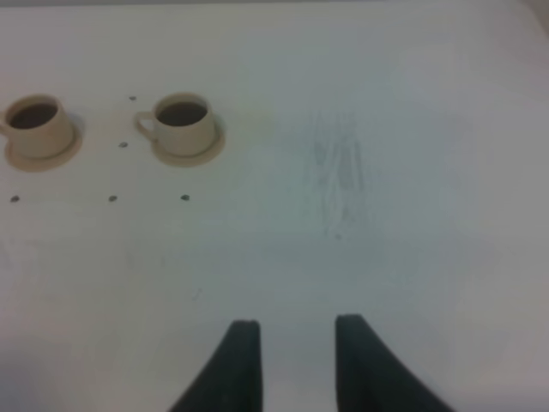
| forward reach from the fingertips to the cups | 14.5 inches |
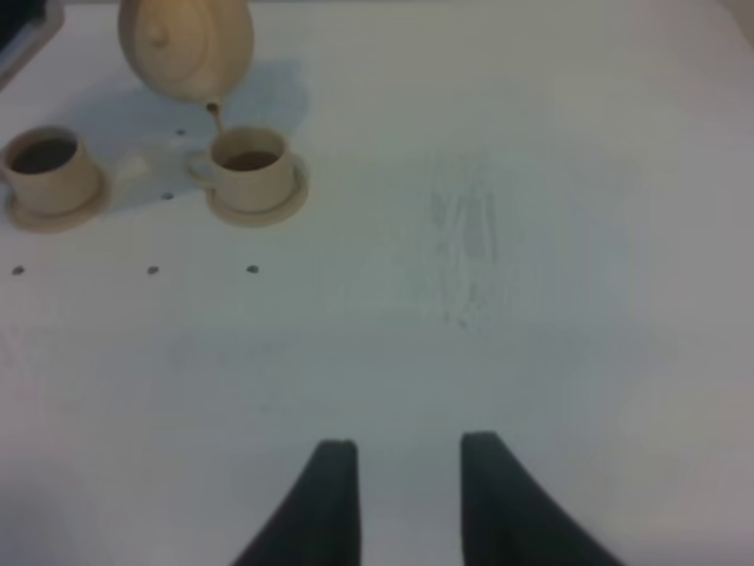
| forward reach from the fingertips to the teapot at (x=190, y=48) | 13.9 inches |
